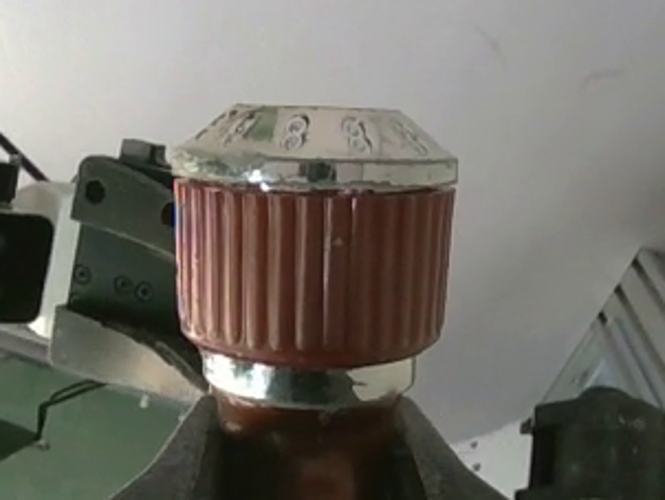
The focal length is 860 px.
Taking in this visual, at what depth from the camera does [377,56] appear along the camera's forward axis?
2.310 feet

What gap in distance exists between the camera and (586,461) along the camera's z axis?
0.46 m

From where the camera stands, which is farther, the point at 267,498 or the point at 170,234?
the point at 170,234

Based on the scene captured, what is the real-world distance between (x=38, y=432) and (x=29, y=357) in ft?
0.32

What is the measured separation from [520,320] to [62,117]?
0.45m

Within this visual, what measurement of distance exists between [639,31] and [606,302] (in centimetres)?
24.5

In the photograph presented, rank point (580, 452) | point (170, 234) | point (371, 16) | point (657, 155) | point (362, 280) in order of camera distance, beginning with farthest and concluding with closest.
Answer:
point (657, 155) → point (371, 16) → point (580, 452) → point (170, 234) → point (362, 280)

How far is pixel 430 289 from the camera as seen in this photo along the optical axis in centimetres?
11.7

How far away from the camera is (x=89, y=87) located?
0.72 m

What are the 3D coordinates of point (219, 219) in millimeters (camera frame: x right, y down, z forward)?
(-15, -4, 113)

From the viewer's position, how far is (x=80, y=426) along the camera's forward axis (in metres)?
0.86

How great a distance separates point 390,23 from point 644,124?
0.23 metres

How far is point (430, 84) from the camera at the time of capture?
714 millimetres

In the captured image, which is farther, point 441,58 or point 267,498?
point 441,58

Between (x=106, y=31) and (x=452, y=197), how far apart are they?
0.63m

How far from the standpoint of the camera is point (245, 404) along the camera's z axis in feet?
0.38

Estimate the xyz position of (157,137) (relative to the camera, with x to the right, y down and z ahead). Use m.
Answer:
(-0.148, -0.094, 0.736)

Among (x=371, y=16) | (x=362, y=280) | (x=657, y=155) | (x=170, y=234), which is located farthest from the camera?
(x=657, y=155)

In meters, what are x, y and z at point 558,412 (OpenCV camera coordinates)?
(0.131, 0.095, 0.496)

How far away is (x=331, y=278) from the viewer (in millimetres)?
109

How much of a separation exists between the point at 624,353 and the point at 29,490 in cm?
61.3

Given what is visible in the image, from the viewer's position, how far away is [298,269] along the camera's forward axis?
0.11m

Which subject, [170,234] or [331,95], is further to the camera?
[331,95]
